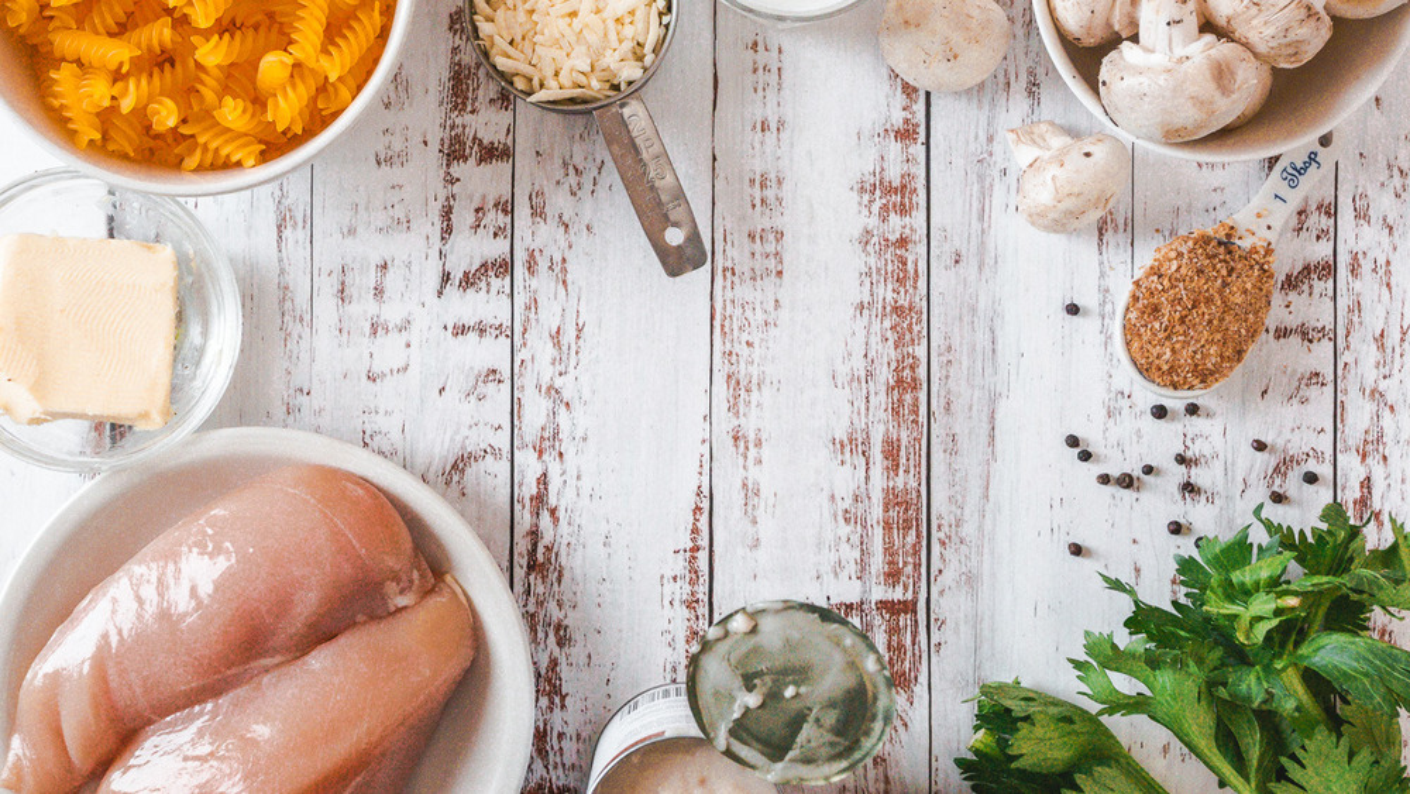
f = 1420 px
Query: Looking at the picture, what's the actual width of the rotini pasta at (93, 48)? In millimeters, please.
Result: 10 mm
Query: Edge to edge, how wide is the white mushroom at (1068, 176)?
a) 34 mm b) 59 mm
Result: a
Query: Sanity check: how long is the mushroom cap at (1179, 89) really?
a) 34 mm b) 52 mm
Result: b
